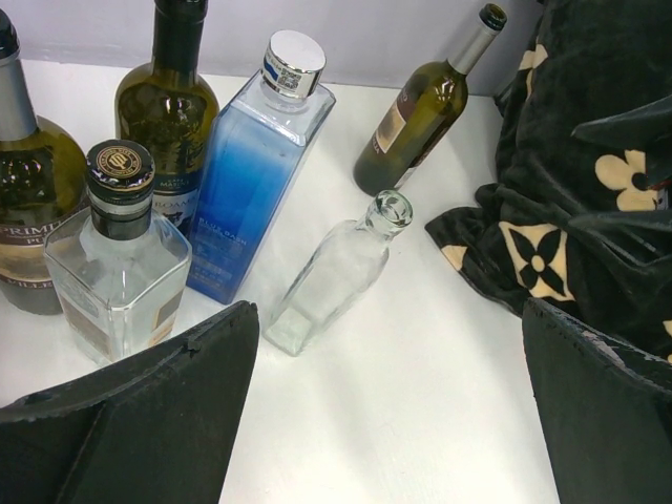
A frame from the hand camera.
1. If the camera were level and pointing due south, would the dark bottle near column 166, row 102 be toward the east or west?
east
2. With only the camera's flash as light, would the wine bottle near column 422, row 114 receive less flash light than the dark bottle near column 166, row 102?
yes
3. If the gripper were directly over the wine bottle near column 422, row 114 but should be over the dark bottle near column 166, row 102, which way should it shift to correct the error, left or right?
left
